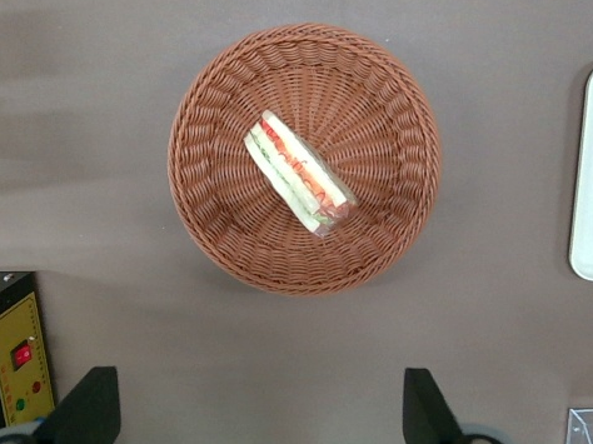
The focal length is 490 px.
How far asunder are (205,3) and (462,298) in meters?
0.47

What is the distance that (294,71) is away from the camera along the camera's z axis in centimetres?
53.9

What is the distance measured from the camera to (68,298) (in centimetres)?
62.9

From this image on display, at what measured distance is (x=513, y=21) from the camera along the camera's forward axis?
0.53 meters

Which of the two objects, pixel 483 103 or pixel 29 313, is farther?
pixel 29 313

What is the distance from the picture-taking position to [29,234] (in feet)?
2.00

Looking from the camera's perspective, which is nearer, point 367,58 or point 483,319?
point 367,58

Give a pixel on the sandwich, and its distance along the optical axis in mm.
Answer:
[298,175], 481 mm

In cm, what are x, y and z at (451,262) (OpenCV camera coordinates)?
(19.3, 5.0, 60.3)

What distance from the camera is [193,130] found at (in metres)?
0.53

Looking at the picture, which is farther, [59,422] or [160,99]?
[160,99]

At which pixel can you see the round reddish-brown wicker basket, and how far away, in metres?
[229, 101], 0.548 metres

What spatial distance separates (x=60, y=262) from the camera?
616mm

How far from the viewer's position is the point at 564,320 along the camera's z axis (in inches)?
24.36

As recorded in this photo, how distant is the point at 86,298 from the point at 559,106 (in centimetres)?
62.4

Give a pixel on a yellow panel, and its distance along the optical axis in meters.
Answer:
(11,352), 0.564 meters

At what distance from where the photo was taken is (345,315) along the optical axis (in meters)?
0.62

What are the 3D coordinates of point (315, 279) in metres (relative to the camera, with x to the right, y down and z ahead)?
(0.023, 0.067, 0.565)

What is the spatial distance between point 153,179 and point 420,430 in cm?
51.7

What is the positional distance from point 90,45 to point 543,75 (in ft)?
1.69
